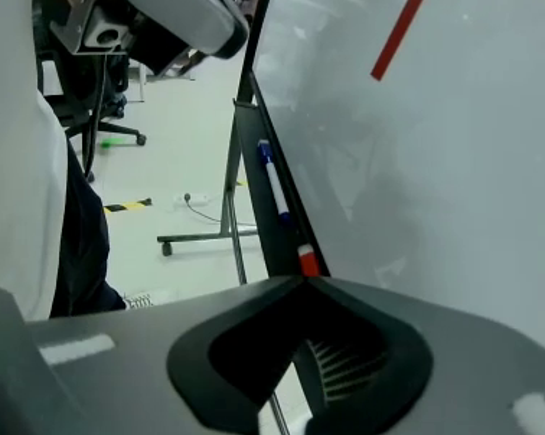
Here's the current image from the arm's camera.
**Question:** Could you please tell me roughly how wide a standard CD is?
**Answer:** About 12 cm

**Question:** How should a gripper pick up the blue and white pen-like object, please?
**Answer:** Gently, across the middle of its barrel

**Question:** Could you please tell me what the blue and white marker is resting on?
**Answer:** The whiteboard's dark tray

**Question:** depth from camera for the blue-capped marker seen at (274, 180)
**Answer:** 227 mm

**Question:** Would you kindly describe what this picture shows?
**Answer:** A gripper is close to a whiteboard with markers on its ledge, while a person's leg, an office chair and a pale floor can be seen to the left.

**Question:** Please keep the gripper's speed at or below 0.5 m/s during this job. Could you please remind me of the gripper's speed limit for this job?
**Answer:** 0.5 m/s

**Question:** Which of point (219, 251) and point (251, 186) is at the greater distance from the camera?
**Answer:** point (219, 251)

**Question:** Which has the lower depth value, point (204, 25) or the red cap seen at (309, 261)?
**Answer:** point (204, 25)

